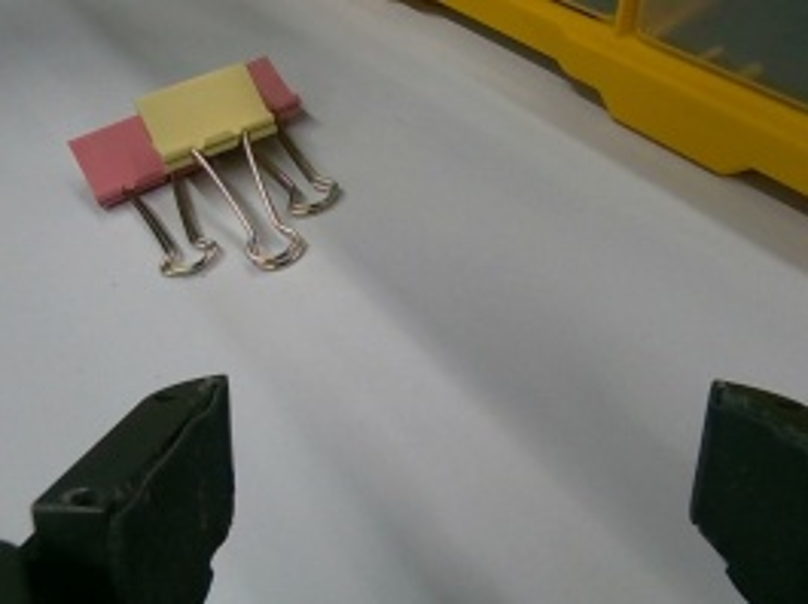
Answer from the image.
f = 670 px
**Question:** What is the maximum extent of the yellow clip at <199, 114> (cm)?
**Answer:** close to 3.9 cm

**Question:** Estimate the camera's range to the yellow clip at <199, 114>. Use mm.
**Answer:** The depth is 231 mm.

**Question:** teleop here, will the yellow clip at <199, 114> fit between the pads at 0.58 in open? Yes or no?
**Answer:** No

